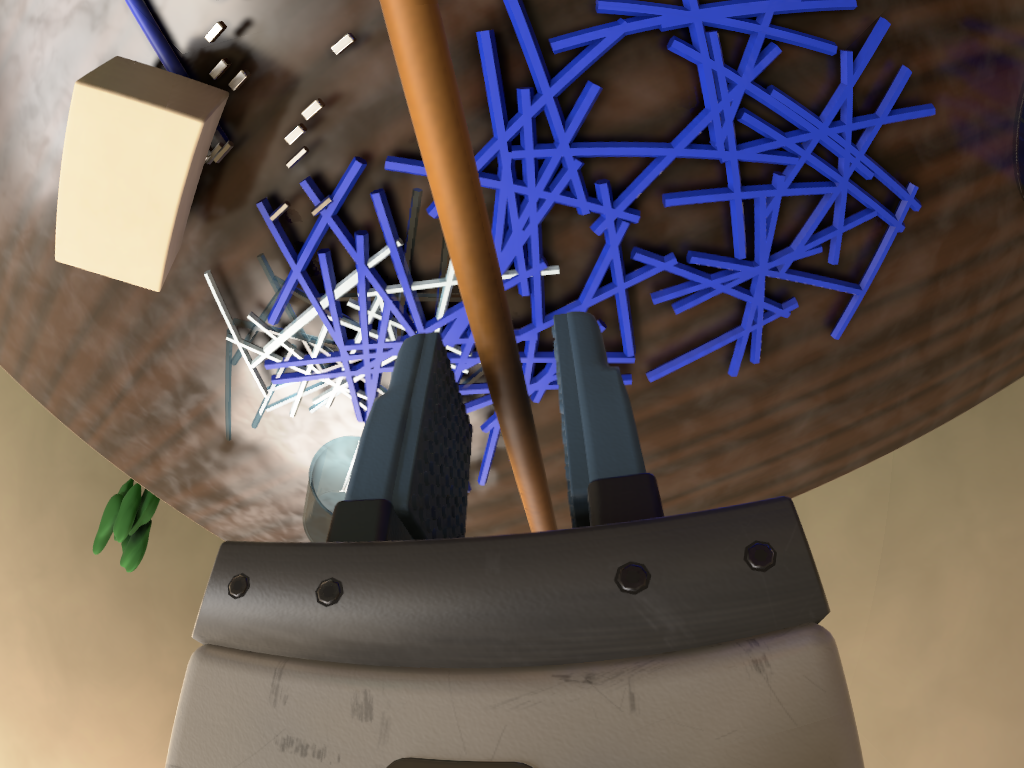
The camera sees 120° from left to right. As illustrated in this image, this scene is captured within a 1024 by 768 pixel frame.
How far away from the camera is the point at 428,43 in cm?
6.9

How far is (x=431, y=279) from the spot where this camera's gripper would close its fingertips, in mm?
210

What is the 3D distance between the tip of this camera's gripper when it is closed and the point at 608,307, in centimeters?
22.4

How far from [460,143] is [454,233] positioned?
0.73 inches

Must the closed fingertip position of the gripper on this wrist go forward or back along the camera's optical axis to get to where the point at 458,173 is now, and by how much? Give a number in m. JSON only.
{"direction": "back", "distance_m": 0.046}

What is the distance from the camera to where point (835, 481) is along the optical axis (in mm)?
1327

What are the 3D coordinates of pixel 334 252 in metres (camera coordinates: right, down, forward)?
(-0.120, -0.089, 0.306)

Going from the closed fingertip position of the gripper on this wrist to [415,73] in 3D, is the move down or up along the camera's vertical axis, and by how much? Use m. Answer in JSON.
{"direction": "up", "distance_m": 0.052}

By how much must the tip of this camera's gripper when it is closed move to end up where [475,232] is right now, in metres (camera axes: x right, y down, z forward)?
(-0.006, -0.029, -0.037)

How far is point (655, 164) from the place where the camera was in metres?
0.26

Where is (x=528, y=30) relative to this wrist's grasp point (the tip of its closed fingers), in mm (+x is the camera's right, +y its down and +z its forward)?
(9, -179, 73)

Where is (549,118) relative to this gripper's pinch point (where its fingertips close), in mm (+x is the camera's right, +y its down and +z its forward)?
(21, -144, 108)

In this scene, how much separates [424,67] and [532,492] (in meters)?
0.12

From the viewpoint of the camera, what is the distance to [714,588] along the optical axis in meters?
0.06

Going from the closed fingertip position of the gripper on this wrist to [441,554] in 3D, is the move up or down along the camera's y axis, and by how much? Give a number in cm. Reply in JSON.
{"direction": "down", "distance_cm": 2.6}

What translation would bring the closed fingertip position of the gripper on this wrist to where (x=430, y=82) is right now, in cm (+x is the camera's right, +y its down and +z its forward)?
(-1.3, -5.1, -5.8)

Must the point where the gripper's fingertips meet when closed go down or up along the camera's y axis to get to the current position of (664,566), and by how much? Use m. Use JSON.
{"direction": "down", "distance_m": 0.026}

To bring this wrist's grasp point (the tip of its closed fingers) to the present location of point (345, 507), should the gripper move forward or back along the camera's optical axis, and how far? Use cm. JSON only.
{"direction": "back", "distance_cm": 5.0}

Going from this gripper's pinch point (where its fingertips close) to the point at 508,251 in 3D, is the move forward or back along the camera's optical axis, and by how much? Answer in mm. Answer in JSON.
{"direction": "forward", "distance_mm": 164}
